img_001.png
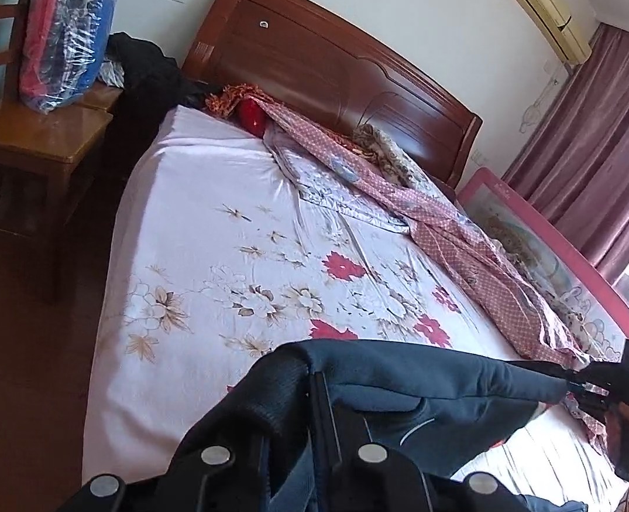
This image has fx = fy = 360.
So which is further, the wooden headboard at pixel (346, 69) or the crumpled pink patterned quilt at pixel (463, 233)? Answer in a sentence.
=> Of the wooden headboard at pixel (346, 69) and the crumpled pink patterned quilt at pixel (463, 233), the one with the larger depth is the wooden headboard.
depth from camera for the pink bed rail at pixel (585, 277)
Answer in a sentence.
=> Along the camera's viewing axis, the pink bed rail at pixel (585, 277) is 4.5ft out.
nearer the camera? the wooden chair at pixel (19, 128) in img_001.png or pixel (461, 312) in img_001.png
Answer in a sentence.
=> Between the wooden chair at pixel (19, 128) in img_001.png and pixel (461, 312) in img_001.png, the lens is nearest to the wooden chair at pixel (19, 128) in img_001.png.
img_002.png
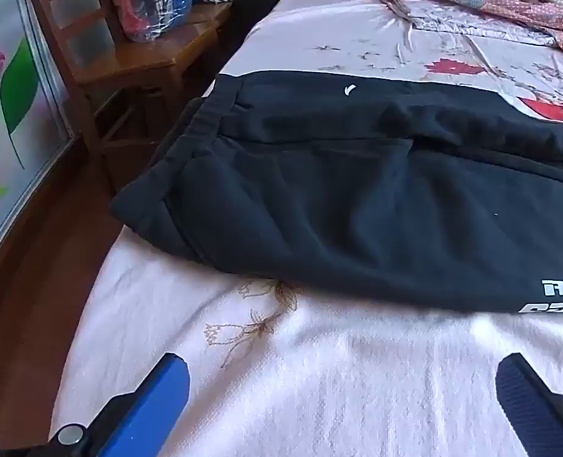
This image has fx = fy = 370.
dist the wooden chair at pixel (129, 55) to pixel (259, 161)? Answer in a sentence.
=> In the real scene, the wooden chair at pixel (129, 55) and pixel (259, 161) are separated by 2.7ft, point to point.
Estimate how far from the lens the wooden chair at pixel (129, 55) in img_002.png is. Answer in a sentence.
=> The wooden chair at pixel (129, 55) in img_002.png appears at a camera distance of 3.0ft.
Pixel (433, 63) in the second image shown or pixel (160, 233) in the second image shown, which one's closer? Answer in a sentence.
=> Of pixel (160, 233) in the second image shown and pixel (433, 63) in the second image shown, the one in front from the camera's view is pixel (160, 233) in the second image shown.
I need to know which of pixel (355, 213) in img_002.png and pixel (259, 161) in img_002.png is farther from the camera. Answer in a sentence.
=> Between pixel (355, 213) in img_002.png and pixel (259, 161) in img_002.png, the greater distance from the camera belongs to pixel (259, 161) in img_002.png.
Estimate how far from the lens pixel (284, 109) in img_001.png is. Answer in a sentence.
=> As far as I can tell, pixel (284, 109) in img_001.png is 4.2ft from the camera.
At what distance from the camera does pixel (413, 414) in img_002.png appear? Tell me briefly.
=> The camera is separated from pixel (413, 414) in img_002.png by 0.6ft.
